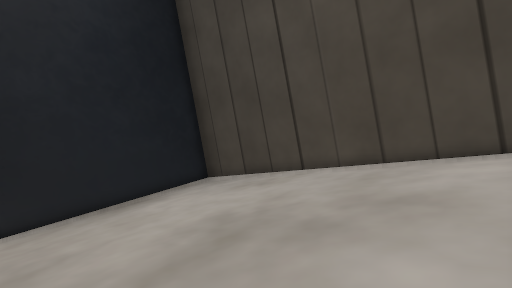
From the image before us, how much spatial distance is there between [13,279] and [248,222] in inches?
10.49

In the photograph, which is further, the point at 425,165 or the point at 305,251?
the point at 425,165

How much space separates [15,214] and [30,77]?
291mm

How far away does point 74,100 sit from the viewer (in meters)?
0.70

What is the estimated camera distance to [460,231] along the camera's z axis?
0.24 meters

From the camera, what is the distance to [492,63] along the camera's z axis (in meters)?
0.50

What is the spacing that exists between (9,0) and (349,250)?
0.82 meters

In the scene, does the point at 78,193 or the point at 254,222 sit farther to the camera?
the point at 78,193

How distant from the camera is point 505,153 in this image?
0.51 m

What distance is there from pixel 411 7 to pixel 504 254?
20.38 inches

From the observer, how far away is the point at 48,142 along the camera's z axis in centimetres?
65.1

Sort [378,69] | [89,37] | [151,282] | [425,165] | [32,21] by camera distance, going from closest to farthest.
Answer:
[151,282]
[425,165]
[378,69]
[32,21]
[89,37]

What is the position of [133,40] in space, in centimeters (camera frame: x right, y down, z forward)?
(-35.0, -29.6, 84.2)

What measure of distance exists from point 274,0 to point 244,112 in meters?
0.30

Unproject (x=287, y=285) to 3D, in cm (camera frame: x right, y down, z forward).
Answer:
(2.2, 9.9, 20.6)

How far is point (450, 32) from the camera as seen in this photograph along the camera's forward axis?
0.53m

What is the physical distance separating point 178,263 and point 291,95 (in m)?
0.55

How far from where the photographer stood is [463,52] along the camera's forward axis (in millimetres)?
525

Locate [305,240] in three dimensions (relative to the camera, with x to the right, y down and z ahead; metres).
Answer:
(0.047, 0.092, 0.282)

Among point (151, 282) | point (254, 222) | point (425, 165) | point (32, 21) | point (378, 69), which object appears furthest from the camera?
point (32, 21)

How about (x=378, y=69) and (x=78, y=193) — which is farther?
(x=78, y=193)

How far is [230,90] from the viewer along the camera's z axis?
2.887ft

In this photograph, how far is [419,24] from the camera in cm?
56.1
